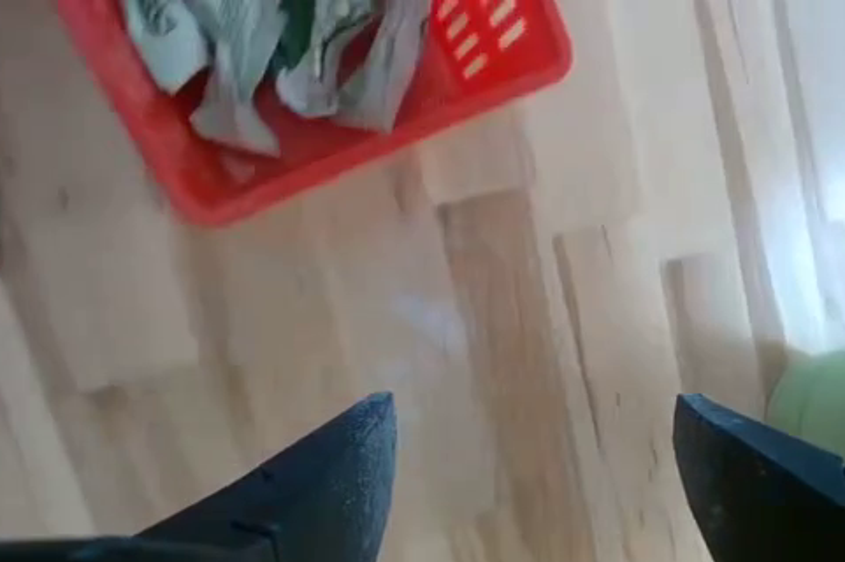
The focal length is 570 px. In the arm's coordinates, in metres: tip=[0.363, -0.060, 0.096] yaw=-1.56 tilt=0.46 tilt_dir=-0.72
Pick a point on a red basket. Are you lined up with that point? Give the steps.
Red basket: at (498, 51)
Where the gripper would land: (425, 363)
Error right in the picture ≈ 0.016 m
Error up in the picture ≈ 0.103 m
Picture right, in the arm's axes = (cos(yaw), sin(yaw)) = (cos(-1.56), sin(-1.56)) = (0.011, -1.000)
Picture up, in the arm's axes = (-sin(yaw), cos(yaw)) = (1.000, 0.011)
Move = error right · picture right + error up · picture up = 0.016 · (0.011, -1.000) + 0.103 · (1.000, 0.011) = (0.103, -0.015) m
New position = tip + move = (0.363, -0.060) + (0.103, -0.015) = (0.466, -0.075) m
Distance to move = √(0.103² + (-0.015)²) = 0.104 m
Lined up (within 0.02 m)? 0.104 ≥ 0.02, so no
